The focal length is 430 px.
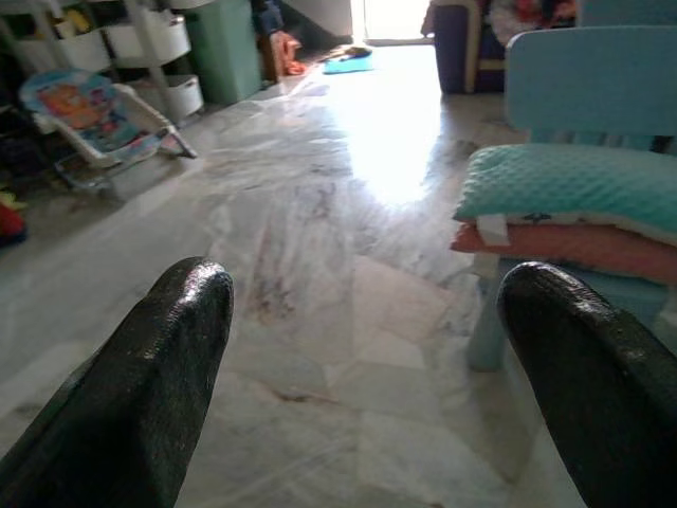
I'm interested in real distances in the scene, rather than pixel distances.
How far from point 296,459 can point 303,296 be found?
0.472 meters

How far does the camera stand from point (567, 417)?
3.11 inches

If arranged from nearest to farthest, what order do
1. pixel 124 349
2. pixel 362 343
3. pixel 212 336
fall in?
pixel 124 349
pixel 212 336
pixel 362 343

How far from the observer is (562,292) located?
3.26 inches

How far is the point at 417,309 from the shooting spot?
117.4 centimetres

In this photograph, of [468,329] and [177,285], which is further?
[468,329]

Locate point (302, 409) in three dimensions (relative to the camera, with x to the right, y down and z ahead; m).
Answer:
(-0.090, 0.348, 0.975)

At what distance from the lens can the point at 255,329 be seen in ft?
3.864

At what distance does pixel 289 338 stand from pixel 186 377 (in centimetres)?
109.1

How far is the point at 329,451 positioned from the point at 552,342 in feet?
2.971

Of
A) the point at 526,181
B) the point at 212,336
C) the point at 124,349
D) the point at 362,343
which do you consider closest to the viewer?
the point at 124,349

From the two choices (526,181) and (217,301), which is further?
(526,181)

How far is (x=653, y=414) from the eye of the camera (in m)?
0.062

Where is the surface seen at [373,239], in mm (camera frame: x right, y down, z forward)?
(105, -49, 1428)

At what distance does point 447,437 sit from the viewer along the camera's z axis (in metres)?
0.895

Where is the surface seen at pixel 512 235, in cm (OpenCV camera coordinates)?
(31.8, -3.6, 80.6)

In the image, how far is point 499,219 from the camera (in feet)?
2.581

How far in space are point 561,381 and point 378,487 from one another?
34.27 inches

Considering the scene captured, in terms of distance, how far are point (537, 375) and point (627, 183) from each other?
79.0 cm

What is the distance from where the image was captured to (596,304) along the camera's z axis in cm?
7.7

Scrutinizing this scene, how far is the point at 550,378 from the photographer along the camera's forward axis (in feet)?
0.278
